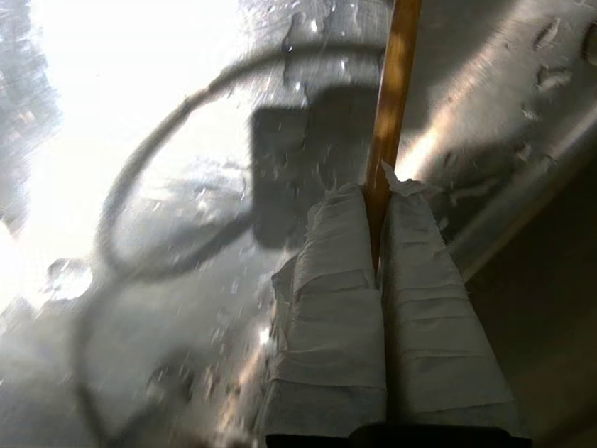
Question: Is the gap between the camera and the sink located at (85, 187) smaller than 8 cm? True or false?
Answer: False.

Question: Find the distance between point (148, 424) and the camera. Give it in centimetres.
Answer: About 21.7 cm.

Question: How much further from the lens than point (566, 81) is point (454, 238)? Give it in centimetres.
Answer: About 2.4 cm.

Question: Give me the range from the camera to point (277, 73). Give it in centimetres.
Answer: About 15.5 cm.

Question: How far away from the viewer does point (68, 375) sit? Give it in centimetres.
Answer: About 20.2 cm.

